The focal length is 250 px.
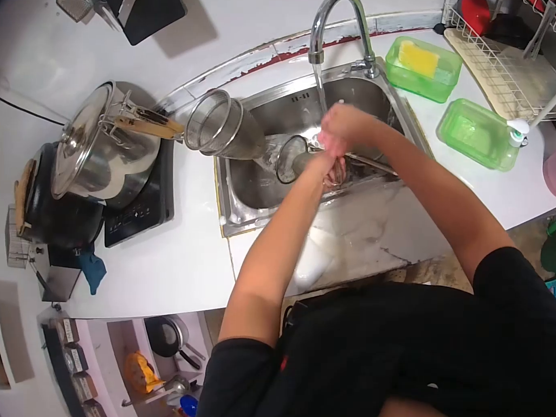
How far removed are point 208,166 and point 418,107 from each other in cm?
50.7

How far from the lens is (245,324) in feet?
0.89

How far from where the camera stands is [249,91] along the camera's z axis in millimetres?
607

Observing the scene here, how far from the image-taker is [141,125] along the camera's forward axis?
0.45 metres

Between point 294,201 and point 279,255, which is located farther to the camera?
point 294,201

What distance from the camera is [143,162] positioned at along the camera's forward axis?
564 mm

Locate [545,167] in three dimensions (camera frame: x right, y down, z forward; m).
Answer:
(0.578, -0.105, 0.292)

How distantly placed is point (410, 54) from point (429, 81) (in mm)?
79

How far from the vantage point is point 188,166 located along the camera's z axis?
625 mm

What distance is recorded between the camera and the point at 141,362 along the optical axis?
3.582 feet

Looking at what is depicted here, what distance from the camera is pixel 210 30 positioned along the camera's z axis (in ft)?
1.55

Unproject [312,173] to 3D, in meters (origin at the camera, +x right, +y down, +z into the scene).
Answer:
(0.056, -0.058, 0.403)

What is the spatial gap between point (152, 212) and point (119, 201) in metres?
0.17

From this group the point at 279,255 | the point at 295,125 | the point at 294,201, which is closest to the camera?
the point at 279,255

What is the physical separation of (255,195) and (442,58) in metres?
0.61

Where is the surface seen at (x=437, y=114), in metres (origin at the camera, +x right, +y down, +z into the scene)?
(0.332, -0.210, 0.424)

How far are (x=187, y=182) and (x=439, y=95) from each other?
641mm

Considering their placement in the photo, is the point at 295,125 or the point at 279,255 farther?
the point at 295,125

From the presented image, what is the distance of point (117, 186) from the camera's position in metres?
0.62

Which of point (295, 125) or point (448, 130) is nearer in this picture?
point (448, 130)

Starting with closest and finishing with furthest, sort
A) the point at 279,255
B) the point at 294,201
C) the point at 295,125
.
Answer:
the point at 279,255
the point at 294,201
the point at 295,125

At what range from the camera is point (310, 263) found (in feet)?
1.47

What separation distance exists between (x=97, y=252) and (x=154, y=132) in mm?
574
